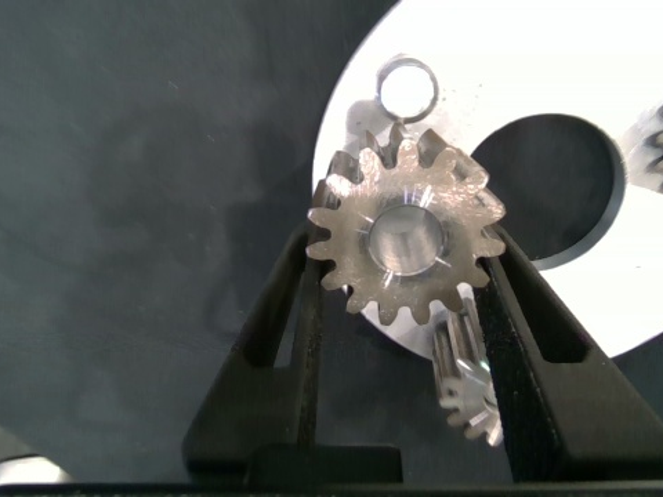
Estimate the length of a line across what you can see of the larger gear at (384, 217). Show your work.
Actual size ~ 3.4 cm
Endpoints: (331, 194), (477, 259)
Apparent size = sqrt((477 - 331)**2 + (259 - 194)**2) = 160 px
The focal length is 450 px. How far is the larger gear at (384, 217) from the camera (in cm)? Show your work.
Depth = focal length * actual size / apparent size = 450 * 3.4 / 160 = 9.6 cm
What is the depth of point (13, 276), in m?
0.172
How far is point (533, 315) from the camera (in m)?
0.090
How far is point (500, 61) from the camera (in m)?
0.120
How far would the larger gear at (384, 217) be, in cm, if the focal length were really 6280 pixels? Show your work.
Depth = focal length * actual size / apparent size = 6280 * 3.4 / 160 = 133.4 cm
